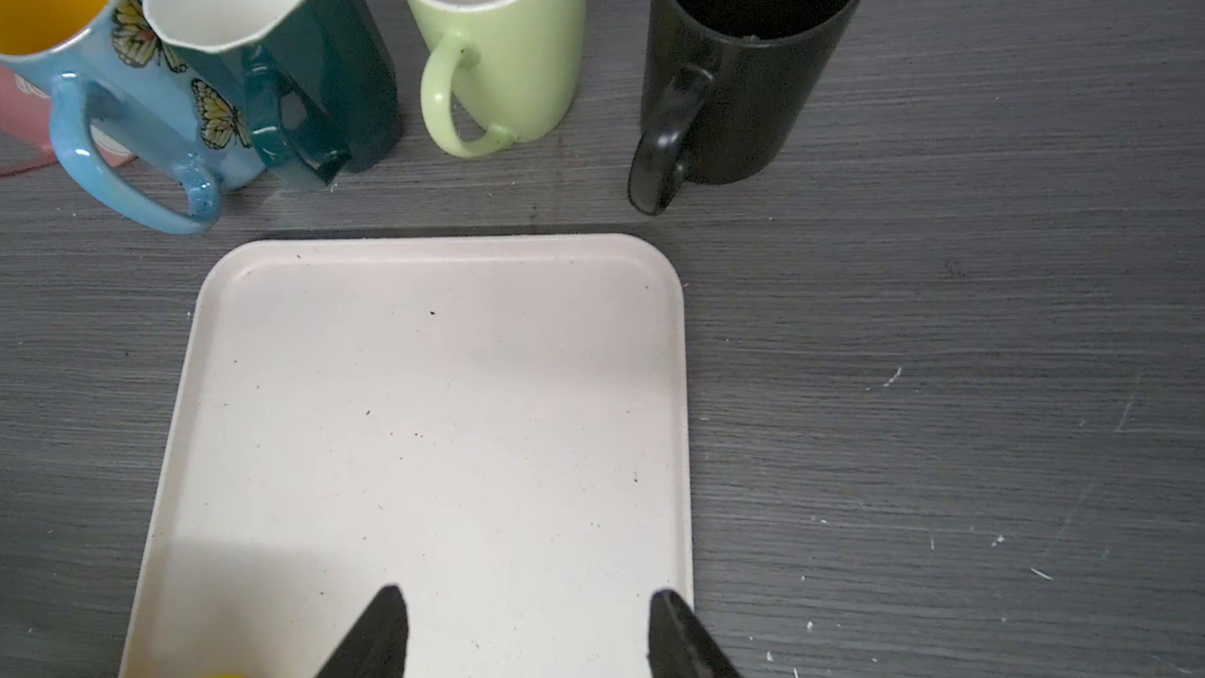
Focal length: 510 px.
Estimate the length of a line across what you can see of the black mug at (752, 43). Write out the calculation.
Real span ≈ 7.0 cm
Opposite edges: (649, 31), (830, 53)
Apparent span = sqrt((830 - 649)^2 + (53 - 31)^2) = 182 px
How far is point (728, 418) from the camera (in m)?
0.24
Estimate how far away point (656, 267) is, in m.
0.26
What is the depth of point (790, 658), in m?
0.22
